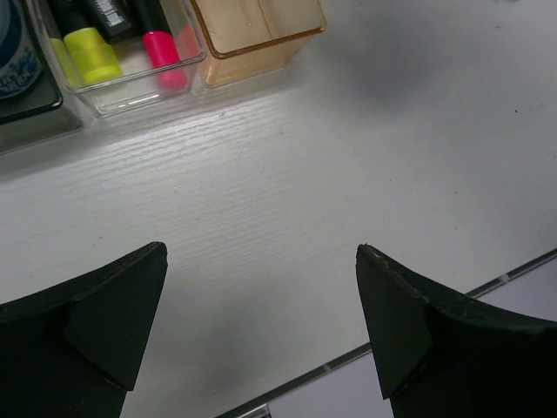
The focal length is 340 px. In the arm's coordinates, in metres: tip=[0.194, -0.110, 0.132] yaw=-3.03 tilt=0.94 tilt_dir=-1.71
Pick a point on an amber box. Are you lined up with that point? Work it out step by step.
Amber box: at (257, 30)
Where the gripper would land if it went straight down: (215, 235)
Error right in the picture ≈ 0.032 m
Error up in the picture ≈ 0.165 m
Picture right, in the arm's axes = (cos(yaw), sin(yaw)) = (cos(-3.03), sin(-3.03)) = (-0.994, -0.111)
Picture up, in the arm's axes = (-sin(yaw), cos(yaw)) = (0.111, -0.994)
Move = error right × picture right + error up × picture up = 0.032 × (-0.994, -0.111) + 0.165 × (0.111, -0.994) = (-0.013, -0.168) m
New position = tip + move = (0.194, -0.110) + (-0.013, -0.168) = (0.181, -0.278) m
Distance to move = √((-0.013)² + (-0.168)²) = 0.169 m
Lined up (within 0.02 m)? 0.169 ≥ 0.02, so no
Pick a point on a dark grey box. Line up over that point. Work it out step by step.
Dark grey box: at (39, 121)
Where the gripper would land if it went straight down: (215, 235)
Error right in the picture ≈ -0.106 m
Error up in the picture ≈ 0.068 m
Picture right, in the arm's axes = (cos(yaw), sin(yaw)) = (cos(-3.03), sin(-3.03)) = (-0.994, -0.111)
Picture up, in the arm's axes = (-sin(yaw), cos(yaw)) = (0.111, -0.994)
Move = error right × picture right + error up × picture up = -0.106 × (-0.994, -0.111) + 0.068 × (0.111, -0.994) = (0.113, -0.056) m
New position = tip + move = (0.194, -0.110) + (0.113, -0.056) = (0.307, -0.166) m
Distance to move = √(0.113² + (-0.056)²) = 0.126 m
Lined up already (within 0.02 m)? 0.126 ≥ 0.02, so no
